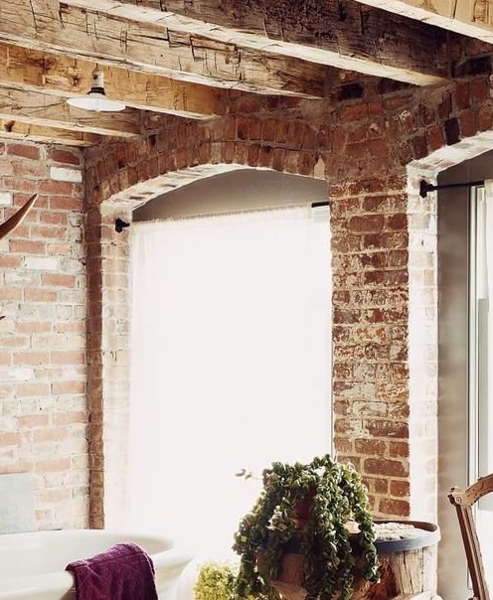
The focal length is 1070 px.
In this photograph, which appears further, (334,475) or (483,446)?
(483,446)

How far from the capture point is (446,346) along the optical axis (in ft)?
14.5

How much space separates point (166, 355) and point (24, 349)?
0.73 m

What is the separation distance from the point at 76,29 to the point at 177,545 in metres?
2.03

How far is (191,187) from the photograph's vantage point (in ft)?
18.2

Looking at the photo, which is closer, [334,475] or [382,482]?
[334,475]

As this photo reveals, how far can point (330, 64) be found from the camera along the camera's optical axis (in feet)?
12.9

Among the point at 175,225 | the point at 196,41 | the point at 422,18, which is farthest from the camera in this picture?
the point at 175,225

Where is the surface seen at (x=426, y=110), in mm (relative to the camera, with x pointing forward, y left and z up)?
(4310, -714, 747)

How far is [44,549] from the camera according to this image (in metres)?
4.57

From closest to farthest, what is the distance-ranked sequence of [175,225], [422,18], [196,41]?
[422,18] → [196,41] → [175,225]

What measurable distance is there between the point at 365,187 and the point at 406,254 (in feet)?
1.18

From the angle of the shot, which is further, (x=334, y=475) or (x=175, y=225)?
(x=175, y=225)

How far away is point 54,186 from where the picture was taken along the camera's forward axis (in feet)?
18.6

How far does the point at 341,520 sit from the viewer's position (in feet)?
11.5

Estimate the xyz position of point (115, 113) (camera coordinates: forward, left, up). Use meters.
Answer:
(5.38, 0.65, 0.92)

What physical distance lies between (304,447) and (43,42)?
216cm

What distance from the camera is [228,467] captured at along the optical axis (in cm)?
519

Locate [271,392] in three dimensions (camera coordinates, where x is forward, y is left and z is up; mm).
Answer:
(5009, -119, -436)

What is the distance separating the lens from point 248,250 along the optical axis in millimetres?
5129

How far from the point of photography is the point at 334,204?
4587 mm

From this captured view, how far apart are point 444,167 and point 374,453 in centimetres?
121

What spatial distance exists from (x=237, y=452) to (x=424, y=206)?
1.55 m
